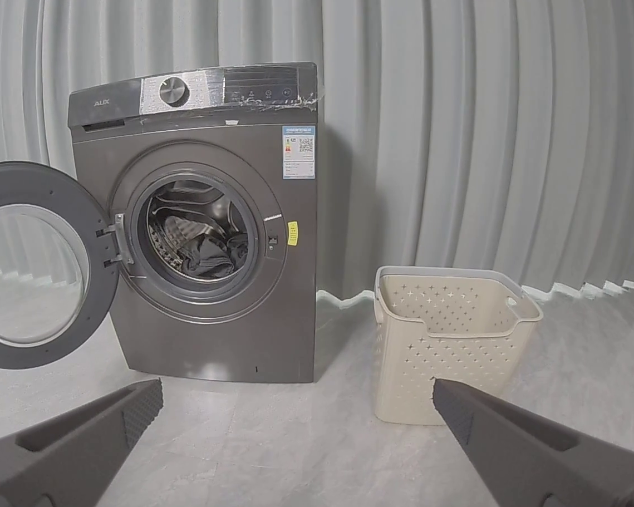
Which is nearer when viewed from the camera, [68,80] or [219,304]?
[219,304]

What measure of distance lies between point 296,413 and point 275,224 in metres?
0.51

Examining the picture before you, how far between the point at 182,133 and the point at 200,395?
2.337 ft

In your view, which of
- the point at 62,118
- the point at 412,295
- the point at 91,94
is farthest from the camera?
the point at 62,118

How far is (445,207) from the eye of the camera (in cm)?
112.2

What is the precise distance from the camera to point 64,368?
749 mm

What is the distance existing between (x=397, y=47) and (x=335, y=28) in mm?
237

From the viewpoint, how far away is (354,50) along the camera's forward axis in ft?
2.91

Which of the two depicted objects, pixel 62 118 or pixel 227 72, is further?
pixel 62 118

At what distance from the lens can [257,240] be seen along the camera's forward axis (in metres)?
0.65

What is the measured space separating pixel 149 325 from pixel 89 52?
3.955 feet

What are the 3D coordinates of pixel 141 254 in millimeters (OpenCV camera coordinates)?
(-439, 5, 647)

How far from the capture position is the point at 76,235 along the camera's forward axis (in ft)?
1.67

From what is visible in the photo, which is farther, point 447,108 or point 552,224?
point 552,224

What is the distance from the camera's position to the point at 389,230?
1.19 metres

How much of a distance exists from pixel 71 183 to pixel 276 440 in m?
0.77

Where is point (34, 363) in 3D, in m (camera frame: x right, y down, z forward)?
(-0.634, 0.264, 0.455)

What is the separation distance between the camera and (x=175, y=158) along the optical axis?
1.860 ft

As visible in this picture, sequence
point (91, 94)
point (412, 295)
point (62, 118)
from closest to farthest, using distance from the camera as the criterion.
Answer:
point (91, 94), point (412, 295), point (62, 118)

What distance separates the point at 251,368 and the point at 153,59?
3.873 ft

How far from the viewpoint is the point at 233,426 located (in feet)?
2.22

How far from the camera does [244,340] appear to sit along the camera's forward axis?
2.451ft

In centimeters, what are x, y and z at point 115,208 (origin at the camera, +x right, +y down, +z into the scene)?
(-48.8, -10.7, 59.9)
